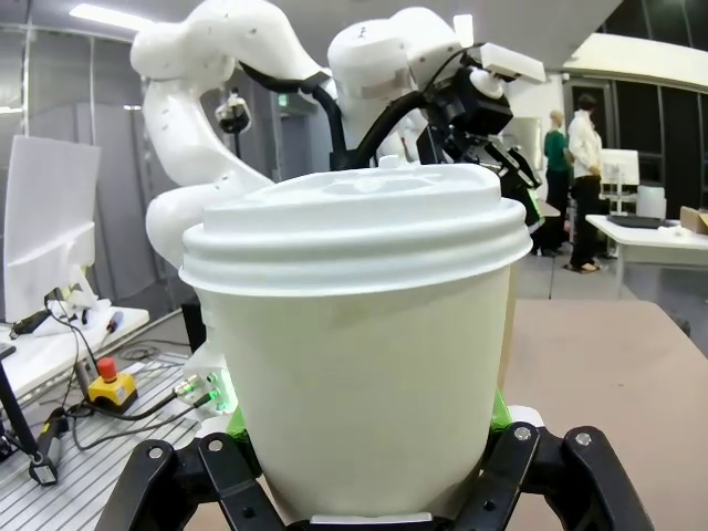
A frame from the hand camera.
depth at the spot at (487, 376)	3.3 inches.
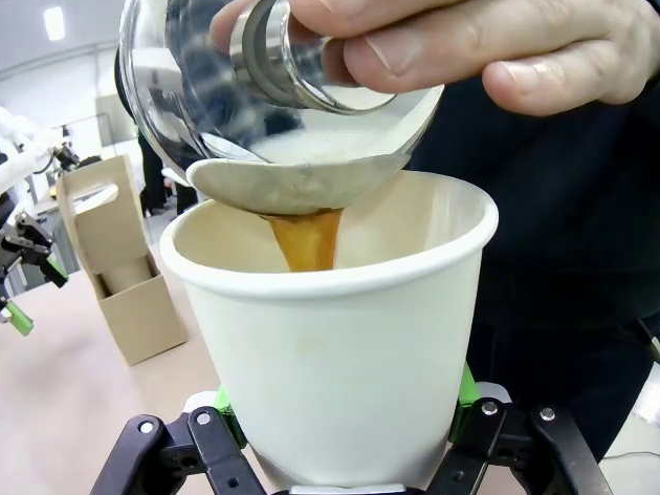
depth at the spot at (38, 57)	145.7 inches.
